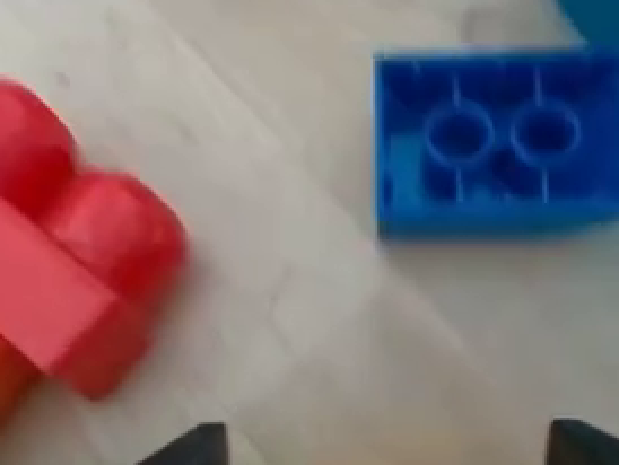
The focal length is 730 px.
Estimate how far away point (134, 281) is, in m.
0.145
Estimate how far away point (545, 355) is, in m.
0.155
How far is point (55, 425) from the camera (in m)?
0.159
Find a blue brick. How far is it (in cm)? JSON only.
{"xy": [504, 125], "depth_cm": 14.7}
